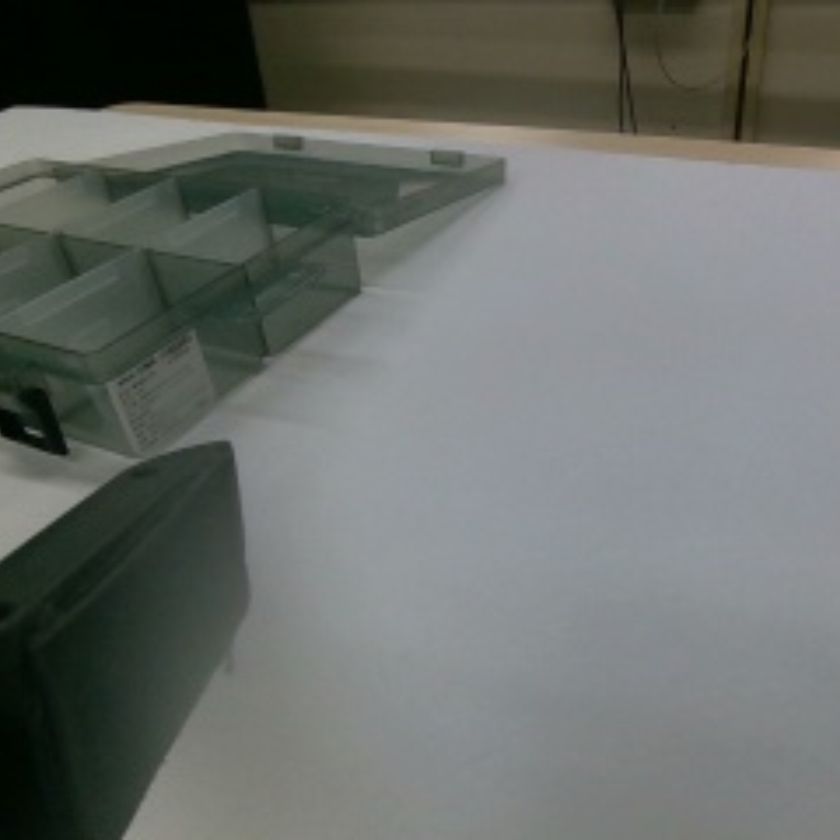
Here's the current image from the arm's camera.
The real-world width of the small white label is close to 1.3 inches.
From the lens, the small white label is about 9.4 inches away.
